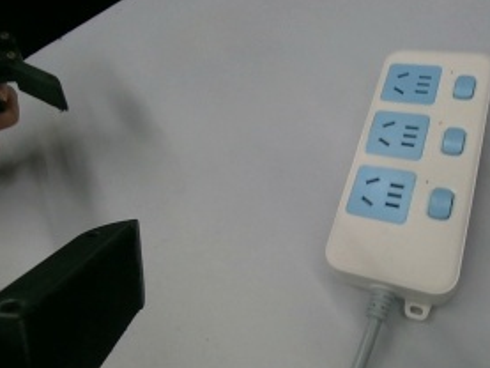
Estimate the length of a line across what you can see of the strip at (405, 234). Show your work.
True size ≈ 7.0 cm
Edge pixels: (333, 222), (464, 244)
Apparent size = sqrt((464 - 333)^2 + (244 - 222)^2) = 133 px
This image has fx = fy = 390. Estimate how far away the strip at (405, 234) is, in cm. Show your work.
Depth = focal length * true size / apparent size = 390 * 7.0 / 133 = 20.5 cm
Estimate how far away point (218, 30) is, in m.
0.383
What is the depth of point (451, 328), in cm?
20.6
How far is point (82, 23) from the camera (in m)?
0.474
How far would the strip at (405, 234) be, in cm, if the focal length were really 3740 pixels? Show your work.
Depth = focal length * true size / apparent size = 3740 * 7.0 / 133 = 196.8 cm
